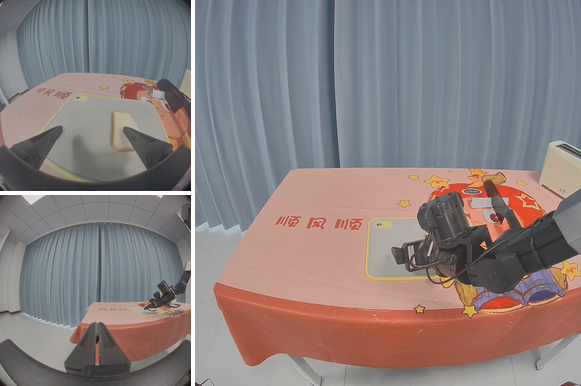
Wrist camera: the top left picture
What's the as-the-crow-flies distance from the cutting board at pixel (86, 117) to the bread at pixel (121, 123)? Roughly is fine. Say it as you would aloud. -> seven centimetres
Where along the depth axis is the cutting board at pixel (86, 117), counting from the camera? Roughly is fine. Say it as you would aloud. -> fourteen centimetres
Depth difference? the point at (43, 75) vs. the point at (142, 82). Roughly is fine. Say it as you would aloud. -> one hundred two centimetres
Could you estimate how much farther the point at (105, 74) is from the camera than the bread at pixel (121, 123)? Roughly is fine. Say it as you would aloud. -> thirty-two centimetres
